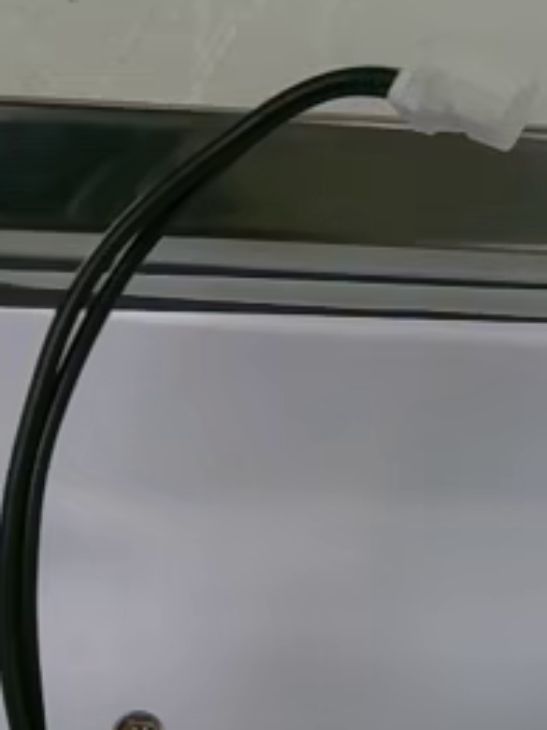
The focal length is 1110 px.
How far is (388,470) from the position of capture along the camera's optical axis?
0.15 metres

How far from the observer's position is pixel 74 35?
0.13 m

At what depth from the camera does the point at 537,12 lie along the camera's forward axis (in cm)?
14.3

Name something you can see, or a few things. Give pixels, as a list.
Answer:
- black cable (23, 498)

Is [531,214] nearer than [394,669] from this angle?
Yes

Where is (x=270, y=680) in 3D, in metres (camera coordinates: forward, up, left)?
(0.152, -0.044, 0.000)

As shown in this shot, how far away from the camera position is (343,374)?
14.4 centimetres

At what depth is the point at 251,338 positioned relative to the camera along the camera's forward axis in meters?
0.14

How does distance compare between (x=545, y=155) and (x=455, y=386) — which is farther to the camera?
(x=455, y=386)

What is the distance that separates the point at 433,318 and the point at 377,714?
0.06m

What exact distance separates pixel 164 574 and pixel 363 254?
2.15 inches

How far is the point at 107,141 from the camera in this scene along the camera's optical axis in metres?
0.10

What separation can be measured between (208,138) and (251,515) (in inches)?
2.26

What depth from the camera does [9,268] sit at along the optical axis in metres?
0.13

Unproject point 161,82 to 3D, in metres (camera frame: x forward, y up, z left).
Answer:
(0.134, 0.034, 0.014)

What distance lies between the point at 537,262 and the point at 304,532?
0.05 m

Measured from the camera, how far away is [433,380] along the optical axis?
0.15 metres

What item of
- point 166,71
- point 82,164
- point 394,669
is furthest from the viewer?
point 394,669
